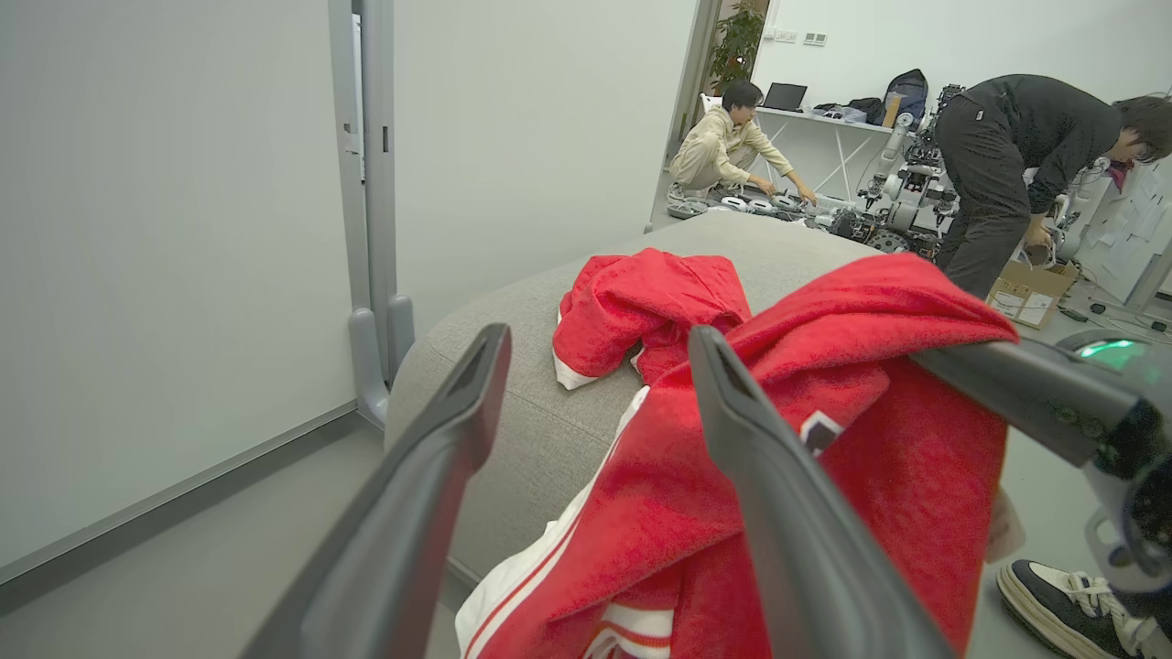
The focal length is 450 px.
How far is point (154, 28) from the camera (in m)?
0.38
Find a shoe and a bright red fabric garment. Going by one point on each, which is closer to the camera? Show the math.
Shoe: pixel (1059, 602), depth: about 58.1 cm
Bright red fabric garment: pixel (648, 294), depth: about 37.8 cm
Comparison: 37.8 < 58.1
Closer to the camera: bright red fabric garment
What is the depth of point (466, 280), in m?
0.86
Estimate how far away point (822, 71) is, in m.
3.57
